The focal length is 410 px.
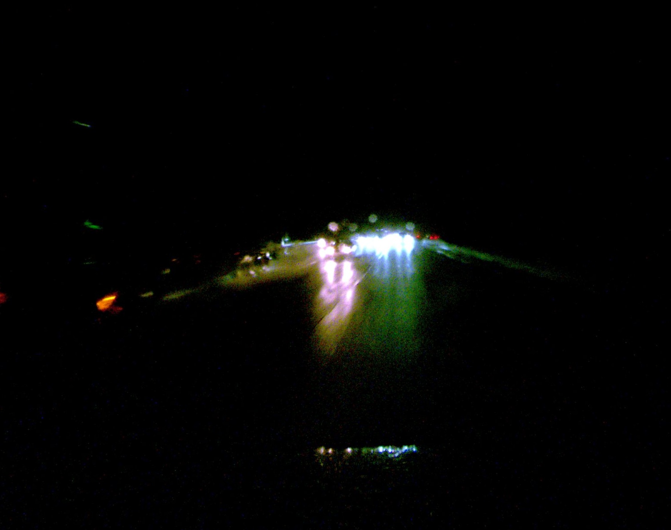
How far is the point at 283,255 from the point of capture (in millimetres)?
22083

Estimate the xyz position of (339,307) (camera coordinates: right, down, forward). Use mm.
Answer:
(105, 974, 9634)

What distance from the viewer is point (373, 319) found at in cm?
810

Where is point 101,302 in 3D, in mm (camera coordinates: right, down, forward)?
(-4670, 732, 9112)

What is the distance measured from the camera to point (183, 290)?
42.0 feet

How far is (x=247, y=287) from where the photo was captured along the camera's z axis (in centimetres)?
1501

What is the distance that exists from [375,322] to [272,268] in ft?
41.5

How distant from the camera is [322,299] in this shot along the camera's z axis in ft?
36.4

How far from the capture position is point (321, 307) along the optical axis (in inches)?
390

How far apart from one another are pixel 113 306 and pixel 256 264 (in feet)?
29.3

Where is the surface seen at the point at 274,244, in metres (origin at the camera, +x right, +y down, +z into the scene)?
(-2.89, -1.04, 20.22)

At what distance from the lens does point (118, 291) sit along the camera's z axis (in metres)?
9.63

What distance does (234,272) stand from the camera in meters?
15.8

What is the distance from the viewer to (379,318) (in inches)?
320
